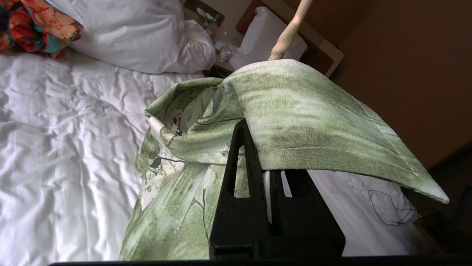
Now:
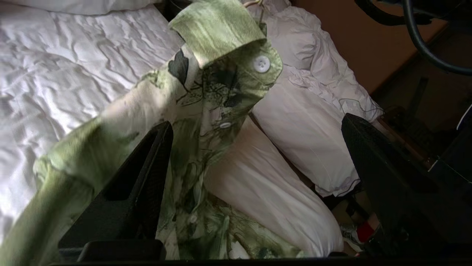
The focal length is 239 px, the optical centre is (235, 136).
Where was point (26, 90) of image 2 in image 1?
[70, 131]
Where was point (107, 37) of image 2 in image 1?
[154, 93]
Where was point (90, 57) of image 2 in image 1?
[135, 109]
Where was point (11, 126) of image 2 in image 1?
[44, 164]
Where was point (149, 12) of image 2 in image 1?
[197, 76]
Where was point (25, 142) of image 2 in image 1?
[49, 183]
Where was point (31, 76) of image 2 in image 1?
[79, 119]
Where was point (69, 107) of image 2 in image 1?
[101, 154]
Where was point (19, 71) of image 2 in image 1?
[71, 113]
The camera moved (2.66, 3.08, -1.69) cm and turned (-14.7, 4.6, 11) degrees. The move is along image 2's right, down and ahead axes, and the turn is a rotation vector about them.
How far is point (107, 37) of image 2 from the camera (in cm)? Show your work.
In image 1: (154, 93)
Lens distortion: small
With the camera's turn undone = (154, 93) rotated by (14.7, -4.6, -11) degrees = (111, 44)
Parallax in y = 44 − 37 = 7 px, too small to triangulate
Depth by eye ≈ 76.4 cm
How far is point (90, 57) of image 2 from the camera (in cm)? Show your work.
In image 1: (135, 109)
Lens distortion: small
With the camera's turn undone = (135, 109) rotated by (14.7, -4.6, -11) degrees = (95, 66)
Parallax in y = 66 − 57 = 9 px, too small to triangulate
Depth by eye ≈ 65.9 cm
